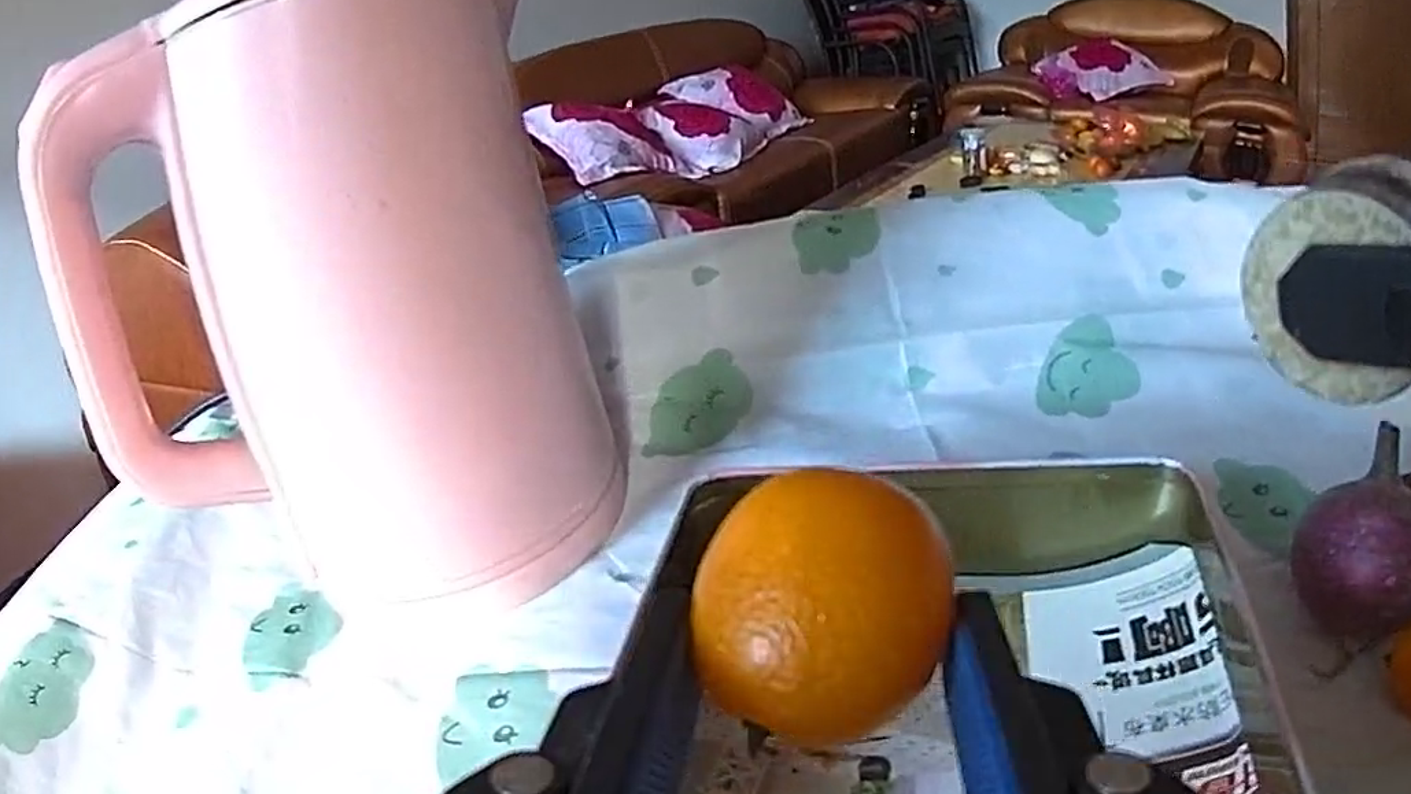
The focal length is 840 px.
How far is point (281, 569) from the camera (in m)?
0.295
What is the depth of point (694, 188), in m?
2.258
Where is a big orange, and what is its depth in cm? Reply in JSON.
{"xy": [826, 578], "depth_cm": 10.3}
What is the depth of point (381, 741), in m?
0.217
